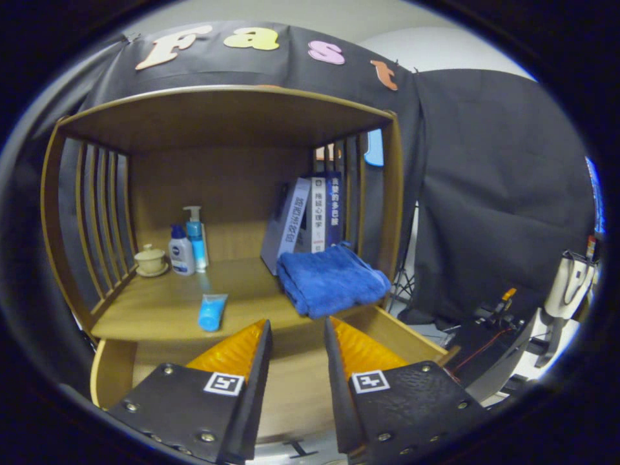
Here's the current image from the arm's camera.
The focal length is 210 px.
| depth at the countertop near (153,312) | 27cm |
| the pulled-out drawer near (398,332) distance from lens | 30cm |
| closest to lens, pixel (302,85) or pixel (165,116) | pixel (165,116) |
| pixel (406,383) depth | 5cm |
| camera distance difference pixel (433,324) vs pixel (188,336) | 105cm |
| lens-to-pixel (404,345) distance | 28cm |
